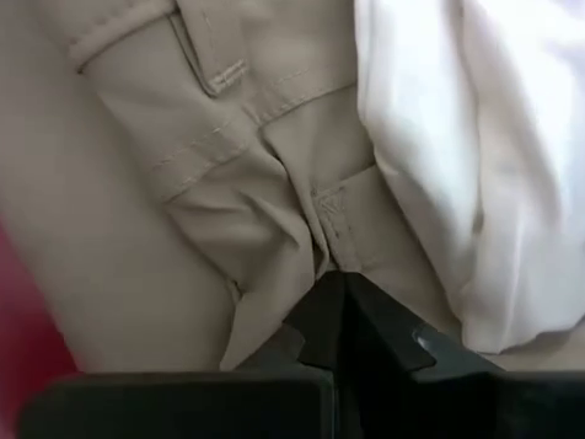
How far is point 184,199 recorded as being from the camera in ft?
0.392

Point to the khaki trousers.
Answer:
[153, 182]

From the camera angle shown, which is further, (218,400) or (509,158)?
(509,158)

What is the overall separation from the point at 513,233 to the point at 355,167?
4.9 cm

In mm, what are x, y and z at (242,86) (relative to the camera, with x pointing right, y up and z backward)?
(-14, 38, -115)

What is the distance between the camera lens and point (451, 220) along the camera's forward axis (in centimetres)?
11.2

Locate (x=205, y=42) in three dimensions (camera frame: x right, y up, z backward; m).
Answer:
(-0.024, 0.048, -0.109)

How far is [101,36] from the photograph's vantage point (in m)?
0.110

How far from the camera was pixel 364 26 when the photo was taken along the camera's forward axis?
0.103 m

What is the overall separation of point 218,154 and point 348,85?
0.043 m

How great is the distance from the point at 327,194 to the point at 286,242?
0.019 meters

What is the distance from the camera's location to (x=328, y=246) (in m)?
0.122

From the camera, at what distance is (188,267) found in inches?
5.21

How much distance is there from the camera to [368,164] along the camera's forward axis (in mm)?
120

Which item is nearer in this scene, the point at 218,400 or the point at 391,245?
the point at 218,400

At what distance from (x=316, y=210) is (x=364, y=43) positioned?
0.048m

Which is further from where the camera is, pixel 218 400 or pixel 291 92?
pixel 291 92

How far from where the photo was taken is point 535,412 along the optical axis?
0.114 ft
